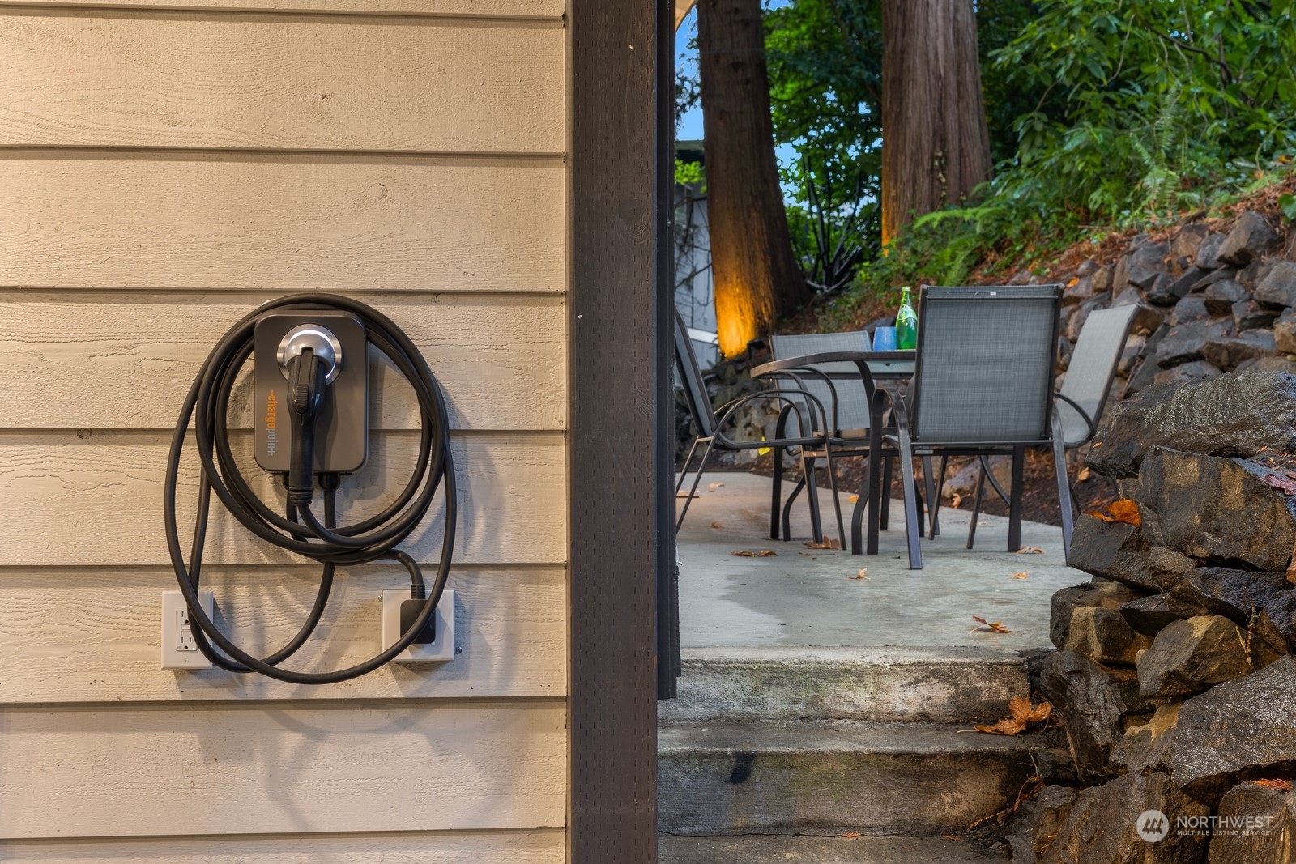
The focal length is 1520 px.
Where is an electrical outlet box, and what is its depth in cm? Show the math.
Position in the image: (181, 631)
Opposite edges: (181, 593), (181, 667)
Size in the image = 667 - 593 = 74 px
Real size ~ 12.7 cm
Distance = focal length * real size / size in the image = 1520 * 12.7 / 74 = 260.9 cm
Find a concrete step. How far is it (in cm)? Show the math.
Position in the image: (831, 777)
Opposite edges: (658, 780), (1030, 772)
Size in the image = sqrt((1030 - 658)**2 + (780 - 772)**2) = 372 px
Real size ~ 84.7 cm
Distance = focal length * real size / size in the image = 1520 * 84.7 / 372 = 346.1 cm
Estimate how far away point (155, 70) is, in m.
2.606
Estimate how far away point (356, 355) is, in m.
2.600
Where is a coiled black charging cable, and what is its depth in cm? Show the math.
Position in the image: (300, 500)
Opposite edges: (296, 683), (319, 294)
Size in the image = sqrt((319 - 296)**2 + (683 - 294)**2) = 390 px
Real size ~ 66.5 cm
Distance = focal length * real size / size in the image = 1520 * 66.5 / 390 = 259.2 cm
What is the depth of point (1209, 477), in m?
3.207
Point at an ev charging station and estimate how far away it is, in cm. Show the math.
Position in the image: (310, 469)
Opposite edges: (306, 683), (310, 294)
Size in the image = sqrt((310 - 306)**2 + (683 - 294)**2) = 389 px
Real size ~ 66.4 cm
Distance = focal length * real size / size in the image = 1520 * 66.4 / 389 = 259.5 cm
